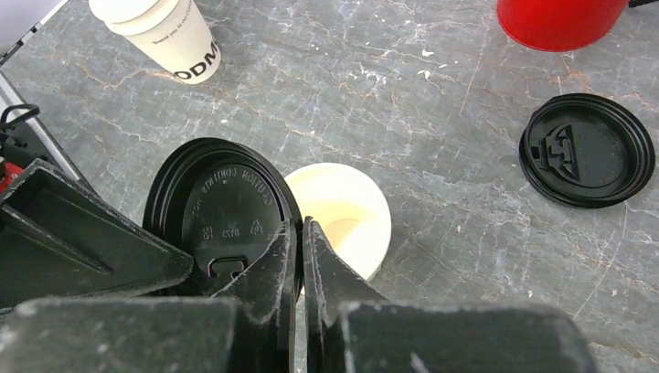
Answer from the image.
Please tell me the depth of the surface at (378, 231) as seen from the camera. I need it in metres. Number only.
0.259
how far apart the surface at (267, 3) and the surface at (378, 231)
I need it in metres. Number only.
0.353
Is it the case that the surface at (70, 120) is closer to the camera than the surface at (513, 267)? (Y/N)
N
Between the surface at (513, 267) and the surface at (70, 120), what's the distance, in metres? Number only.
0.530
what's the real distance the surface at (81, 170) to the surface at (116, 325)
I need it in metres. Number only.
0.511
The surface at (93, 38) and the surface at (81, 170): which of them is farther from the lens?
surface at (93, 38)
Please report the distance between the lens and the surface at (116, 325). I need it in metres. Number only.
0.032
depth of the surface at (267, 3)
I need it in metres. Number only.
0.478
